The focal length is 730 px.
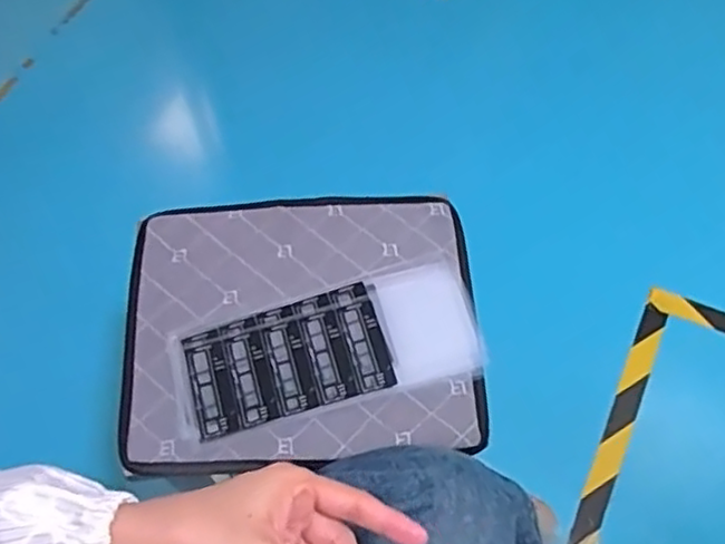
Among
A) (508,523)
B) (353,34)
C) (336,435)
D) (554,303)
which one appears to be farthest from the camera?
(554,303)

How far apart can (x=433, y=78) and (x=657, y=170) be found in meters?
0.828

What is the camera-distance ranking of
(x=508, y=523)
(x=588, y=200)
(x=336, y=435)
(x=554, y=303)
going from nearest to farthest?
1. (x=508, y=523)
2. (x=336, y=435)
3. (x=588, y=200)
4. (x=554, y=303)

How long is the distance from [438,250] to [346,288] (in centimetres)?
10.0

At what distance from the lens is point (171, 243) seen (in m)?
0.732

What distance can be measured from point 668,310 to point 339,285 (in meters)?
0.675

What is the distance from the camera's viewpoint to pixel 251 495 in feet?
1.210

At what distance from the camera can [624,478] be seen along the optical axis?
105.0 centimetres

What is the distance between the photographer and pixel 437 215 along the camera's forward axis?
2.451 ft

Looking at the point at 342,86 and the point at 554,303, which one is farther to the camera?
the point at 554,303

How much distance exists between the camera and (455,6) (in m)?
1.648

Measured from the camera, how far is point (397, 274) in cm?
70.8

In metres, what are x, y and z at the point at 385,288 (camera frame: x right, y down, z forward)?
(0.022, 0.015, 0.701)

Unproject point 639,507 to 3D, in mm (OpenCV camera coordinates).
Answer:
(388, 330, 1024)

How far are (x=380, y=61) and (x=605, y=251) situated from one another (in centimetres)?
99.9

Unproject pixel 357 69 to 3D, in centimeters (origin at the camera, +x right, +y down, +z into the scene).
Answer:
(-1.2, -46.4, 168.0)

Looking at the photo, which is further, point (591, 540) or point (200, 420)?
point (591, 540)

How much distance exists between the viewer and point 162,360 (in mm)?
674

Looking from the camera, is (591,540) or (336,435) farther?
(591,540)

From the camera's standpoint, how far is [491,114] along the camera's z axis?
1.891 metres

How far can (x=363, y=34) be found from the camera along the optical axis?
1624mm

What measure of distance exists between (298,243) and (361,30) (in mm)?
1019

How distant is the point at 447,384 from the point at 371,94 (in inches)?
46.69
